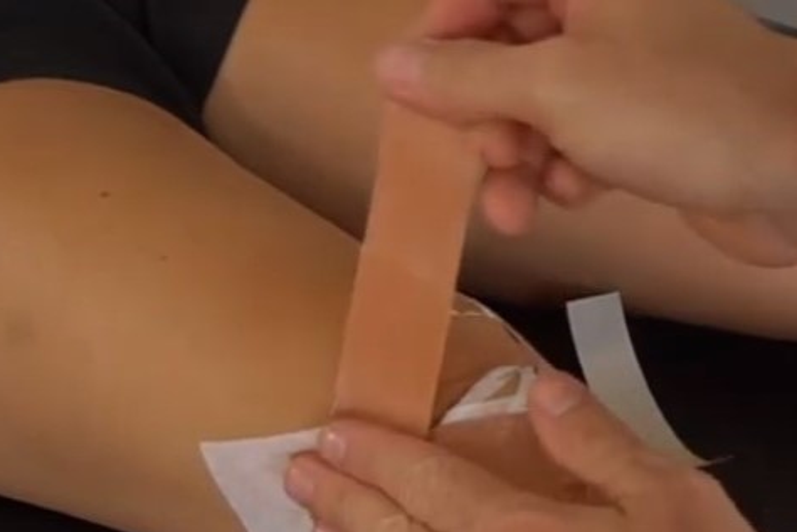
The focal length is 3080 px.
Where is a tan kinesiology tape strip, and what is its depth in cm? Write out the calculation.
Position in the image: (406, 273)
Edge pixels: (382, 421), (432, 122)
Size in pixels = sqrt((432 - 382)**2 + (421 - 122)**2) = 303 px
True size ~ 11.5 cm
Distance = focal length * true size / size in pixels = 3080 * 11.5 / 303 = 116.9 cm
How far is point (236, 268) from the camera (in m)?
1.233
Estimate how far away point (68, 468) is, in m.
1.262
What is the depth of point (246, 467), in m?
1.219
